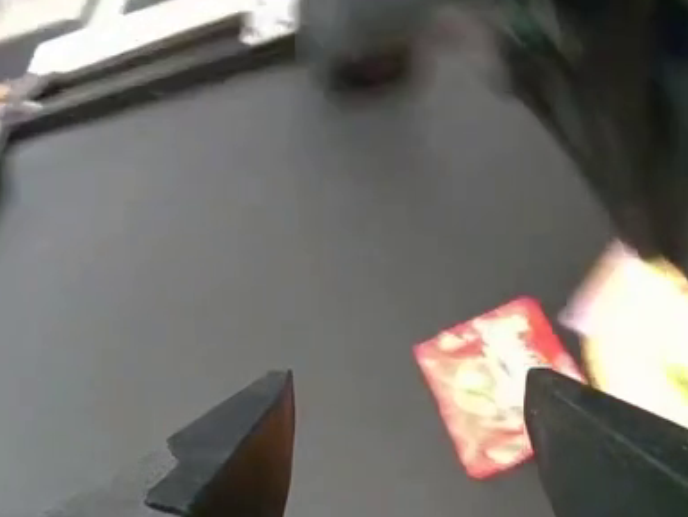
(1) The red packet @ [478, 358] — left of the gripper or not?
1: No 2: Yes
Solution: 1: No
(2) What distance along the pointing axis separates the jaws from the red packet @ [478, 358]?
1: 1145 millimeters 2: 201 millimeters 3: 359 millimeters 4: 641 millimeters
Solution: 2: 201 millimeters
